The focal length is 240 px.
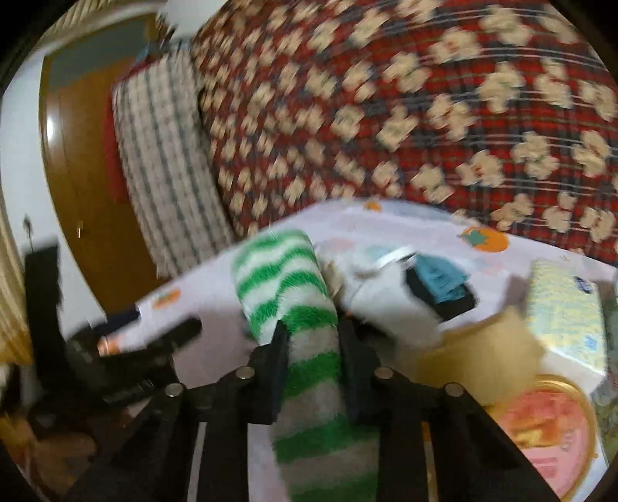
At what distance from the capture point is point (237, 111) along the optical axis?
2.167 ft

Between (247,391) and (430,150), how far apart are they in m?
0.409

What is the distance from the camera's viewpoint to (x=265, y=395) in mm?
70

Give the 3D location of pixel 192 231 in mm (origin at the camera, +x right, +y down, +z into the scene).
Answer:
(-500, -144, 902)

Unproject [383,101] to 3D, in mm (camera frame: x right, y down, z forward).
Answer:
(124, -284, 324)

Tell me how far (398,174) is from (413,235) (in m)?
0.126

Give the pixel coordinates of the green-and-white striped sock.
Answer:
(297, 328)

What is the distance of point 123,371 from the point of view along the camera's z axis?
3.67 inches

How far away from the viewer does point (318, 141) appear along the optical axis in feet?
1.605

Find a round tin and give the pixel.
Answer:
[549,433]

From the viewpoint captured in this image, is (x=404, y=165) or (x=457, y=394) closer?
(x=457, y=394)

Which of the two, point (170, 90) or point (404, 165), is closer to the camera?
point (404, 165)

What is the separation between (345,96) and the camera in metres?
0.366

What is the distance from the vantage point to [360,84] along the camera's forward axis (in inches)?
12.93

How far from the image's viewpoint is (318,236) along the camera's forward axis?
1.459 ft

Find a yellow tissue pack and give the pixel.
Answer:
[564,309]

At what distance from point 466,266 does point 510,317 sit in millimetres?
184

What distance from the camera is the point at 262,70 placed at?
1.485 ft

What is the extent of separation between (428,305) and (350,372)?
0.524ft

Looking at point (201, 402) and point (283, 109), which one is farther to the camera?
point (283, 109)
